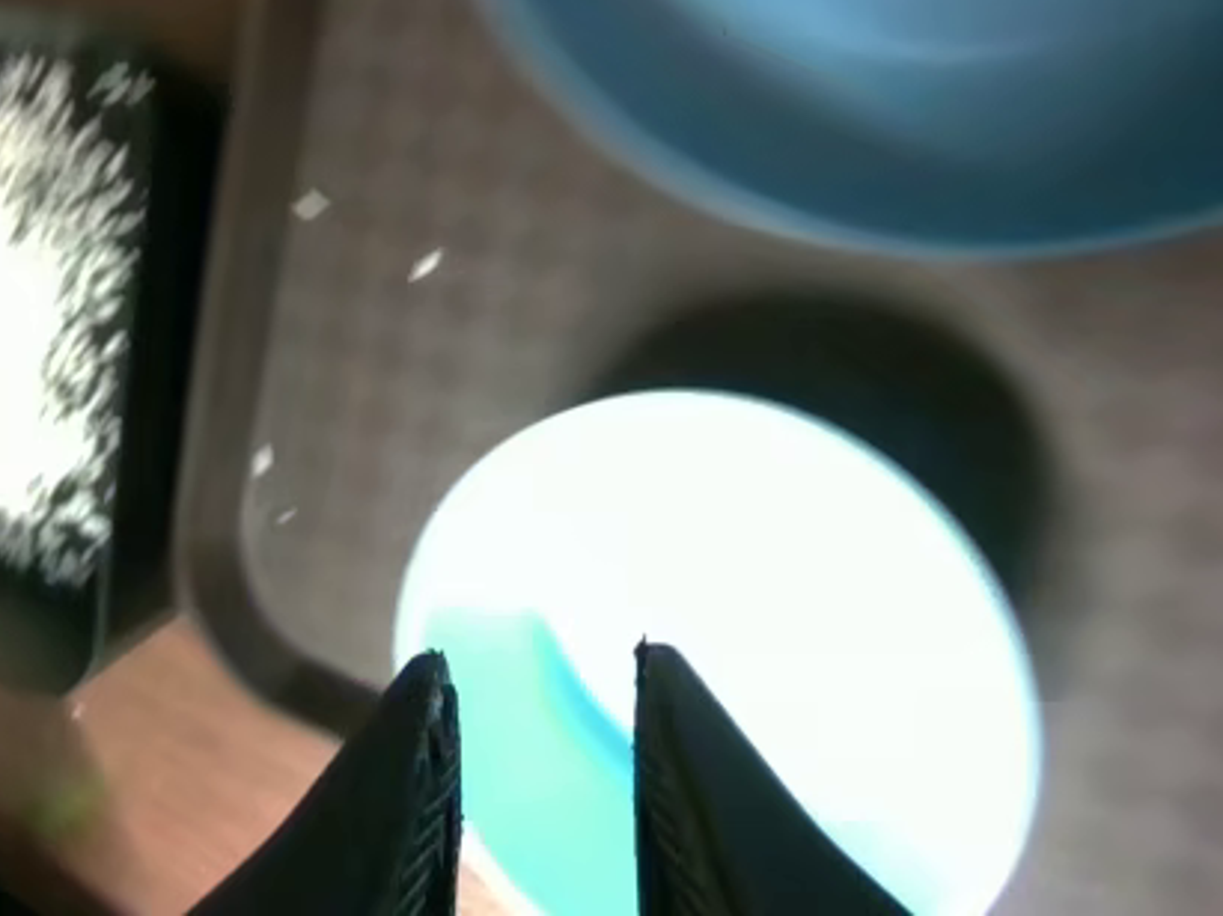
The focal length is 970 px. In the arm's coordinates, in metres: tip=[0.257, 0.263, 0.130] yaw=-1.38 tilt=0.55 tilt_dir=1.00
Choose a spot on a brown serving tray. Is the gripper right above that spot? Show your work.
Brown serving tray: pixel (1170, 414)
Spot straight below the gripper: (767, 503)
Error right in the image: about 0.077 m
Error up in the image: about 0.023 m
Image right, in the arm's axes = (cos(yaw), sin(yaw)) = (cos(-1.38), sin(-1.38)) = (0.190, -0.982)
Image up, in the arm's axes = (-sin(yaw), cos(yaw)) = (0.982, 0.190)
Move = error right * image right + error up * image up = 0.077 * (0.190, -0.982) + 0.023 * (0.982, 0.190) = (0.037, -0.071) m
New position = tip + move = (0.257, 0.263) + (0.037, -0.071) = (0.294, 0.192) m
Distance to move = sqrt(0.037^2 + (-0.071)^2) = 0.080 m
Lined up (within 0.02 m)? 0.080 >= 0.02, so no
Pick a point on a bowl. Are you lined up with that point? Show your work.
Bowl: pixel (688, 518)
Spot straight below the gripper: (767, 503)
Error right in the image: about -0.018 m
Error up in the image: about -0.005 m
Image right, in the arm's axes = (cos(yaw), sin(yaw)) = (cos(-1.38), sin(-1.38)) = (0.190, -0.982)
Image up, in the arm's axes = (-sin(yaw), cos(yaw)) = (0.982, 0.190)
Move = error right * image right + error up * image up = -0.018 * (0.190, -0.982) + (-0.005) * (0.982, 0.190) = (-0.008, 0.017) m
New position = tip + move = (0.257, 0.263) + (-0.008, 0.017) = (0.249, 0.280) m
Distance to move = sqrt((-0.008)^2 + 0.017^2) = 0.019 m
Lined up (within 0.02 m)? 0.019 < 0.02, so yes
